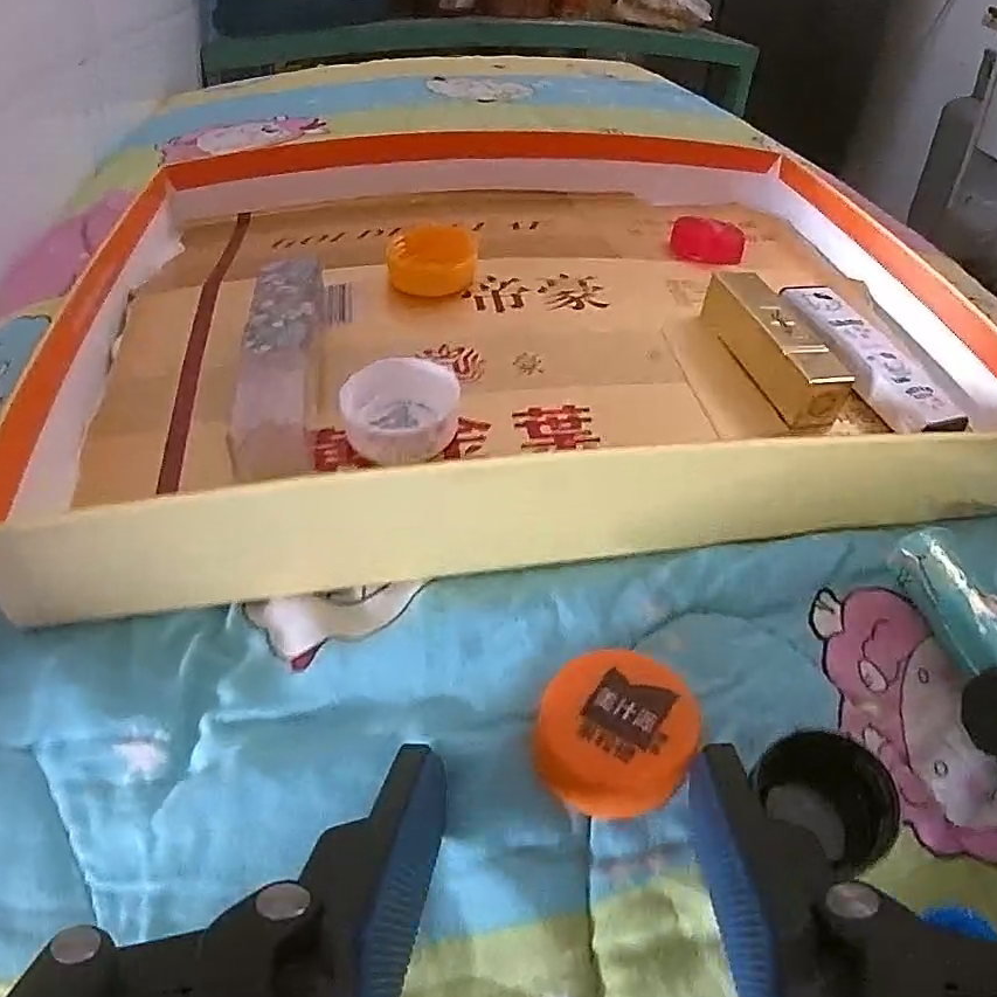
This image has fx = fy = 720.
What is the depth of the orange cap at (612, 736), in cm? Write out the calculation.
Real size ≈ 3.1 cm
Endpoints: (571, 810), (655, 661)
Size in the image = √((655 - 571)² + (810 - 661)²) = 171 px
Depth = focal length · real size / size in the image = 720 · 3.1 / 171 = 13.1 cm
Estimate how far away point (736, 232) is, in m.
0.262
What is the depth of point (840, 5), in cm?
149.4
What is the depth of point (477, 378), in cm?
19.7
